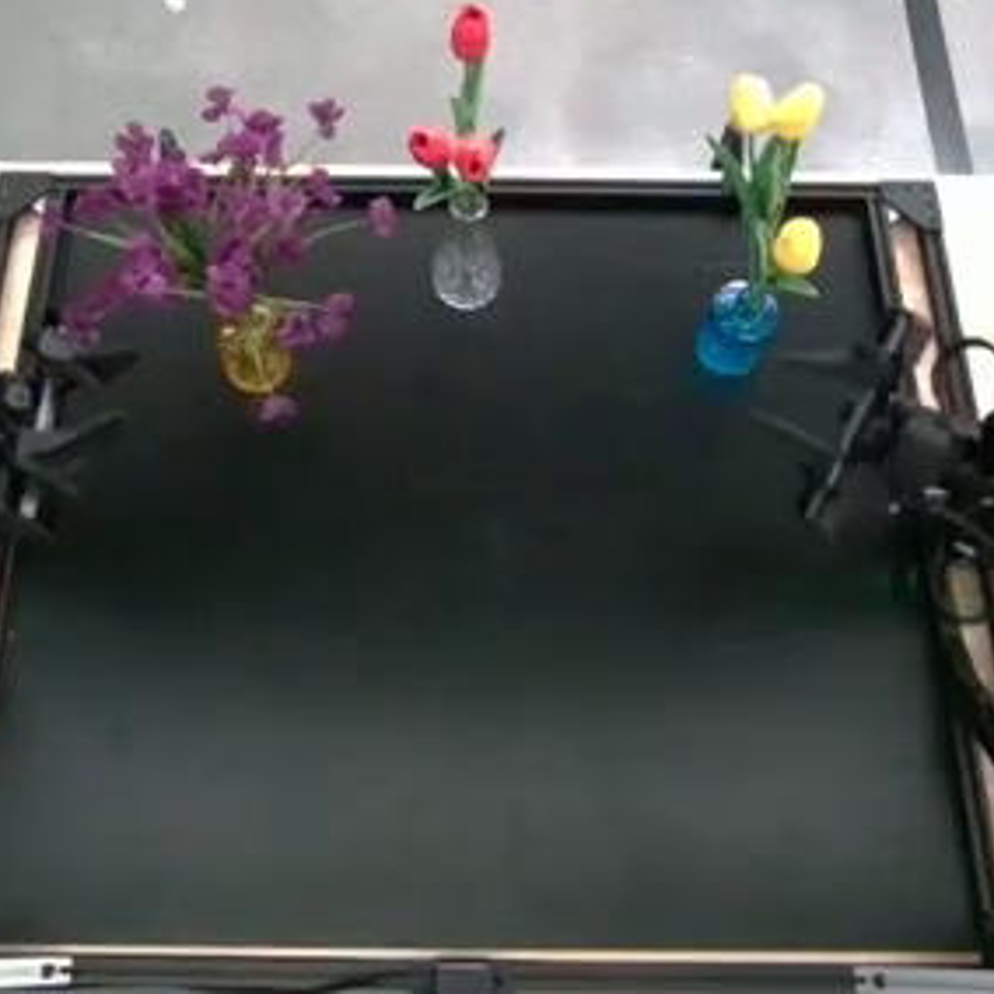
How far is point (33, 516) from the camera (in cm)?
75.8
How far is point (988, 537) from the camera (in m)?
0.911
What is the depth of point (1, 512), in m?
0.740
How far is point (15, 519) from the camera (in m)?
0.744
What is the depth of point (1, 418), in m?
0.791
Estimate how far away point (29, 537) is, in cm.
76.5
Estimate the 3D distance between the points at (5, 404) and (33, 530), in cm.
10.0
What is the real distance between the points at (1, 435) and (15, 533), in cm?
7.3
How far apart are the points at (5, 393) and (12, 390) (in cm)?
0.8
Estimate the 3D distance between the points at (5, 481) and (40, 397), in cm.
9.7
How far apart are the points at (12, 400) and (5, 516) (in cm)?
10.2
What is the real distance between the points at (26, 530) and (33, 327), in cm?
15.7
